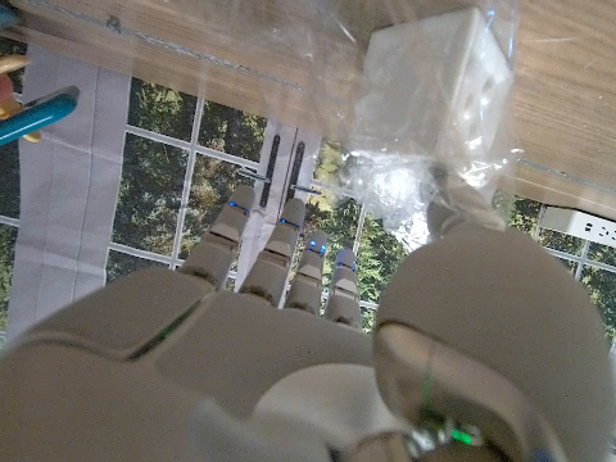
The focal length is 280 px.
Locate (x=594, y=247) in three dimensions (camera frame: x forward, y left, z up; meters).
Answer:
(0.557, -0.639, -0.032)

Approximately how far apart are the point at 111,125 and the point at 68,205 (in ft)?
0.513

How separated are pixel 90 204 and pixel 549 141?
0.684 meters

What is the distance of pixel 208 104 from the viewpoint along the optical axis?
1.766ft

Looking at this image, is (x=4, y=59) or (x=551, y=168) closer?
(x=551, y=168)

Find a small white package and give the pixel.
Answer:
(434, 58)

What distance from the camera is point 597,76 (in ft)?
0.370

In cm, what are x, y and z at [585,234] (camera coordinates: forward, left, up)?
(48.9, -54.1, -0.5)

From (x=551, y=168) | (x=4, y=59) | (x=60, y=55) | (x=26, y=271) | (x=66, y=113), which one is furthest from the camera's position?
(x=26, y=271)

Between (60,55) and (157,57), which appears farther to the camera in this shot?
(60,55)

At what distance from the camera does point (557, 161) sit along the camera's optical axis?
24.6cm

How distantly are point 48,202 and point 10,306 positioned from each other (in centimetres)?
20.0

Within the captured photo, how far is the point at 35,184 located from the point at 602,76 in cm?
75.6

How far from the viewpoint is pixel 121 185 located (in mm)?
565

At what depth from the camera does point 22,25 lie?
0.387 metres

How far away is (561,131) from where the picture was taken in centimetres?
17.9

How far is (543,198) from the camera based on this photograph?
486mm

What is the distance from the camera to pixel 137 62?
392mm
